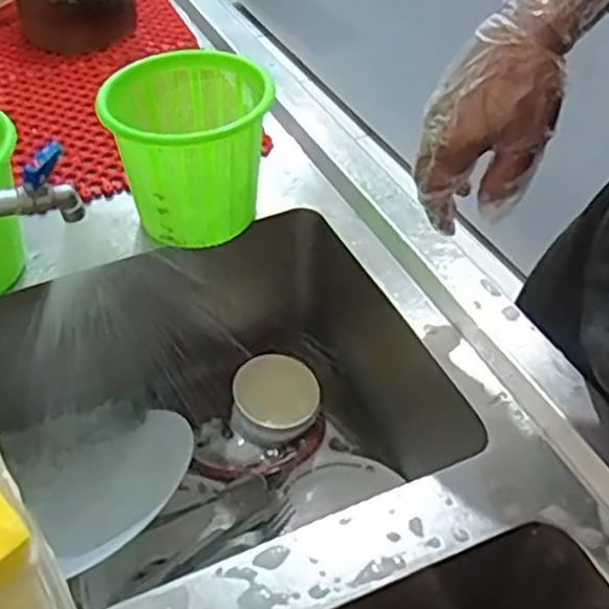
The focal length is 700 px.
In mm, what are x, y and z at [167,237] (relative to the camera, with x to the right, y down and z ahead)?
(-136, -67, 675)

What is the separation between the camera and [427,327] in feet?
2.077

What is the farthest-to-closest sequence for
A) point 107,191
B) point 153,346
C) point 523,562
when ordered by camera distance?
point 153,346
point 107,191
point 523,562

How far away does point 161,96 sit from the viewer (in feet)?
2.229

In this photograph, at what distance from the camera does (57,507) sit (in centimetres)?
71.9

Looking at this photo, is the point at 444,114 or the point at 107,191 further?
the point at 107,191

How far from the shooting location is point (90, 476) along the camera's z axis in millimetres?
757

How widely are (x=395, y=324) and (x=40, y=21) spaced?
636 mm

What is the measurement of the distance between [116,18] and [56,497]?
68.6 centimetres

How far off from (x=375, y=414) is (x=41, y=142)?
514 mm

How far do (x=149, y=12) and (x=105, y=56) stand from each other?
16.3 cm

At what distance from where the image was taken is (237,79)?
0.661 meters

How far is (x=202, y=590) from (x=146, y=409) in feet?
1.244

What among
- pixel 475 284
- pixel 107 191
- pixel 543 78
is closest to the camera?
pixel 543 78

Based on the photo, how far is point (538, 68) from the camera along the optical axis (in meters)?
0.445

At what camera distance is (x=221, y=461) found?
0.779 m

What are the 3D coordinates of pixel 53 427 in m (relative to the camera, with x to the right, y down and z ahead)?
(-0.283, 0.135, 0.787)

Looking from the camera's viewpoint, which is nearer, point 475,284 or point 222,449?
point 475,284

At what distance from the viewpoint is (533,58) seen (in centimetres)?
44.3

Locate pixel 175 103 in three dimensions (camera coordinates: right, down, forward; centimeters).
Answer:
(-13.2, -20.6, 68.7)

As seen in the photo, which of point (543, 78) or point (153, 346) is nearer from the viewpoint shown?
point (543, 78)

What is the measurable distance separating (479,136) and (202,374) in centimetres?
48.7

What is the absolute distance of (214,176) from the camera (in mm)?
621
